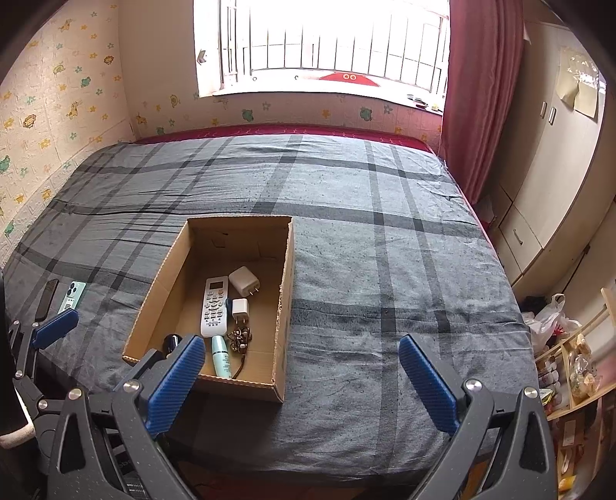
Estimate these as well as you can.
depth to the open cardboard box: 13.9 inches
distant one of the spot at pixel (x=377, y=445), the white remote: the white remote
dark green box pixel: not in the image
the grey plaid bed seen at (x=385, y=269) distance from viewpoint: 19.0 inches
